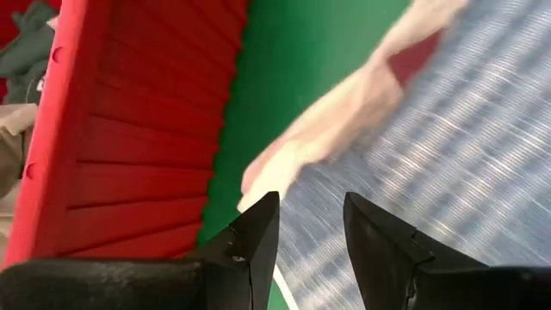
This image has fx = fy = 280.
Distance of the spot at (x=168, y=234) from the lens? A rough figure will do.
Close to 28 cm.
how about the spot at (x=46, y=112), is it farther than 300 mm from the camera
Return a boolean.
false
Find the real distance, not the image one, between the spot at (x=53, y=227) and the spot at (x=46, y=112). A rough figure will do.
That's roughly 7 cm.
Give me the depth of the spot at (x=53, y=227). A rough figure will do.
Depth: 16 cm.
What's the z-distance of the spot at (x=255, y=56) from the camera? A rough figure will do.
34 cm from the camera.
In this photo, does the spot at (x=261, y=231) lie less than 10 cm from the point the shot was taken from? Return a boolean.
true
